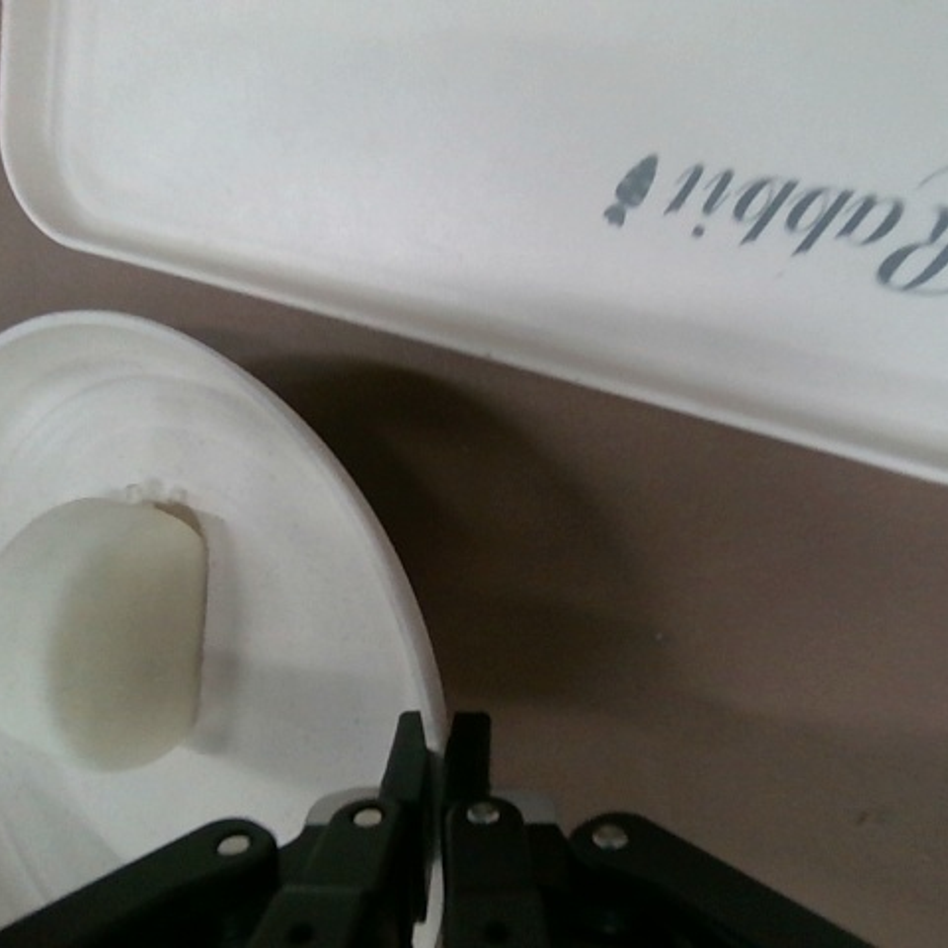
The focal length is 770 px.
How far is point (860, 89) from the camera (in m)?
0.157
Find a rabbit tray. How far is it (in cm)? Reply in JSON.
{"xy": [550, 218], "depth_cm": 18.4}
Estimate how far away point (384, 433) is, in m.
0.212
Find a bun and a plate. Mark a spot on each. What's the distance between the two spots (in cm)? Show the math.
Bun: at (97, 632), depth ≈ 17.0 cm
Plate: at (301, 591), depth ≈ 18.5 cm
Difference in the image plane ≈ 4.3 cm
Depth difference = 18.5 − 17.0 = 1.5 cm
Total distance = √(difference in the image plane² + depth difference²) = √(4.3² + 1.5²) = 4.6 cm
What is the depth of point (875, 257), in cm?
16.1
